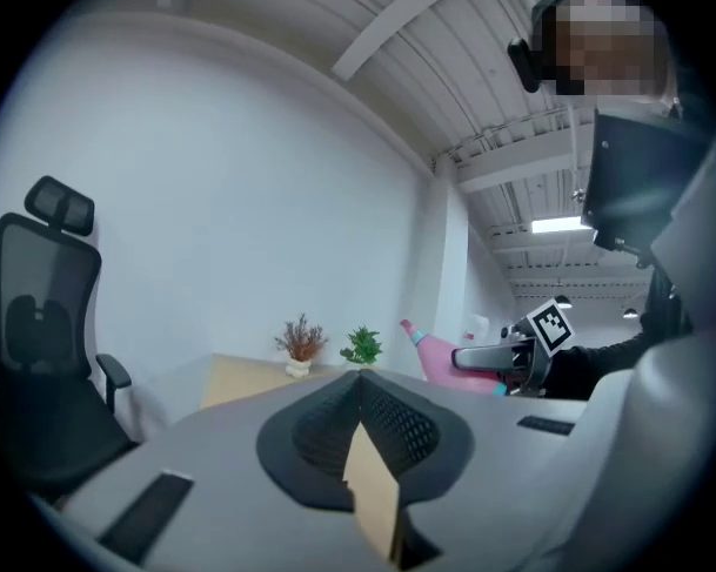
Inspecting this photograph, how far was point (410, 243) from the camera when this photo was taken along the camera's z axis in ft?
6.54

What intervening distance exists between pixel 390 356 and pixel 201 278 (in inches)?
67.40

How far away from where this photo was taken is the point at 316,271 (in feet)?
4.23

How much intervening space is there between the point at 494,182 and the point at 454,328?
2133 millimetres

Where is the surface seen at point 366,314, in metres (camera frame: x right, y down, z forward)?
(0.073, 0.252, 1.569)

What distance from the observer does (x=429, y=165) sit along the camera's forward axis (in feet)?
6.87

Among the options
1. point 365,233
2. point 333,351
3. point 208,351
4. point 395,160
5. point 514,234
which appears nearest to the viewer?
point 208,351

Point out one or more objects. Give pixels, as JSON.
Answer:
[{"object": "bottle", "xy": [439, 358]}]

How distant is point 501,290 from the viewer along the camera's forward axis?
4431 mm

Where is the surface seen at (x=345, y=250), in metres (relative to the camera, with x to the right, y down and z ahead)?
(-0.108, -0.292, 1.451)

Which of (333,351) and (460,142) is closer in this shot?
(333,351)

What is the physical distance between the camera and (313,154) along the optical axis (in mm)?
1253

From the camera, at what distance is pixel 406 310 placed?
1.92m

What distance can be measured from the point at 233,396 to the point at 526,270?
6748 mm

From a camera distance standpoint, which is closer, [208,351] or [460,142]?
[208,351]

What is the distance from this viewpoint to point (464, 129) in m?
1.69

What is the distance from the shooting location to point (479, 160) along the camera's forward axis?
1.95m

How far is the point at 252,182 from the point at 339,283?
971 millimetres
